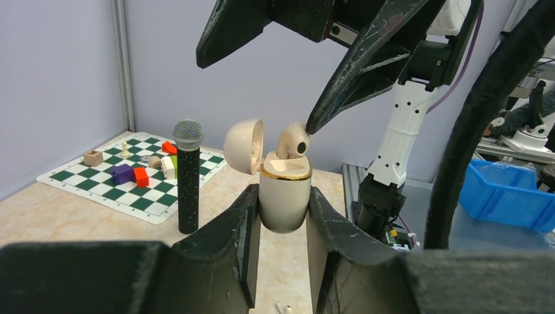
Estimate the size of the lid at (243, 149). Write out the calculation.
Physical span: about 2.2 cm
Edges: (243, 121), (243, 173)
Span in the image = 173 - 121 = 52 px
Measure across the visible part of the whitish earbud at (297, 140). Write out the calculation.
Physical span: about 1.4 cm
Edges: (278, 140), (309, 140)
Span in the image = 309 - 278 = 31 px
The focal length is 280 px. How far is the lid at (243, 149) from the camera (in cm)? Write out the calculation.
Distance from the camera = focal length * physical span / span in the image = 280 * 2.2 / 52 = 11.8 cm
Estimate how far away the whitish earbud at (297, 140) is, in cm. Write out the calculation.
Distance from the camera = focal length * physical span / span in the image = 280 * 1.4 / 31 = 12.6 cm
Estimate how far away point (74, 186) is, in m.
0.63
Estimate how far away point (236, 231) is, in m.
0.09
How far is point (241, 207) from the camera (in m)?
0.11
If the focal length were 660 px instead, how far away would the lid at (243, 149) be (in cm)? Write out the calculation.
Distance from the camera = focal length * physical span / span in the image = 660 * 2.2 / 52 = 27.9 cm
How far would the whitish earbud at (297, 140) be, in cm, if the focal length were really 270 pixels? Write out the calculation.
Distance from the camera = focal length * physical span / span in the image = 270 * 1.4 / 31 = 12.2 cm
